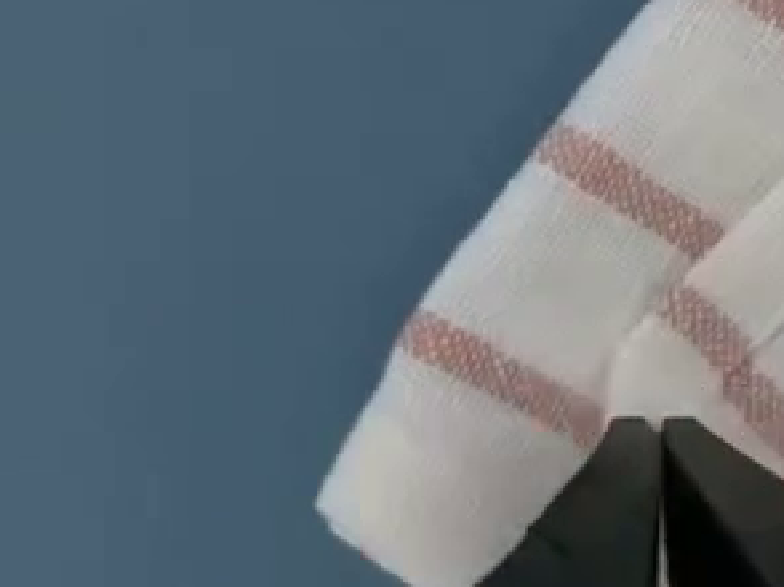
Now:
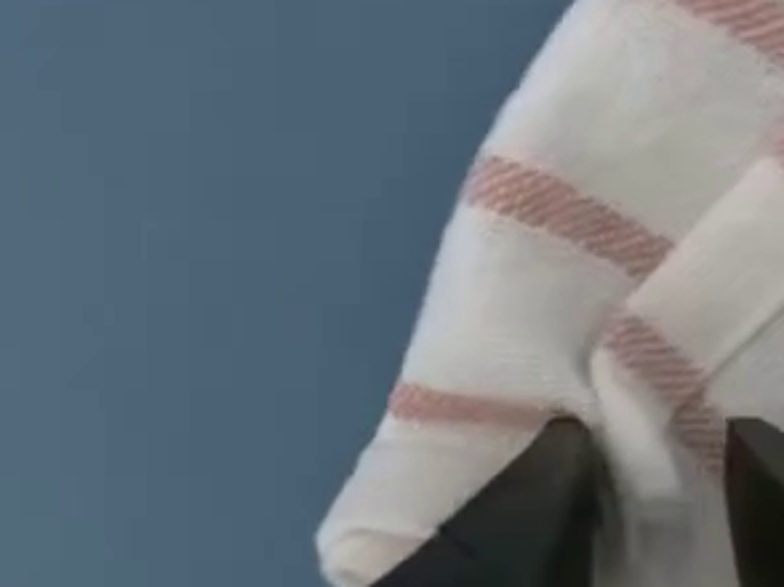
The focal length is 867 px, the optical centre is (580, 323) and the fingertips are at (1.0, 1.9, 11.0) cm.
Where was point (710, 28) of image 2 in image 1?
[773, 31]
